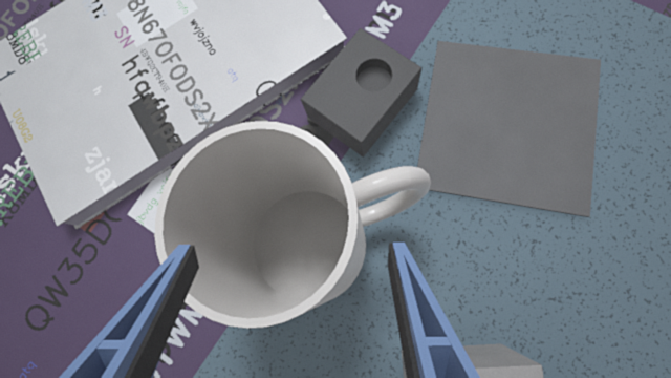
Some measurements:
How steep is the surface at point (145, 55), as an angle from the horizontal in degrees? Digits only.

0

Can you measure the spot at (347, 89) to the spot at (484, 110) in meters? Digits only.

0.092

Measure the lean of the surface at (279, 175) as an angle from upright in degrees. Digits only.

0

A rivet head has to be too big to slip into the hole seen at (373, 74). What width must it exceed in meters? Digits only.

0.023

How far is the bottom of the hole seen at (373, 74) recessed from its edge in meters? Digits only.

0.010

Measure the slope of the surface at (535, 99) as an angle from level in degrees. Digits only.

0

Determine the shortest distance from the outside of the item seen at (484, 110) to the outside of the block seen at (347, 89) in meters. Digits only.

0.008

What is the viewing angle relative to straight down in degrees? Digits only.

14

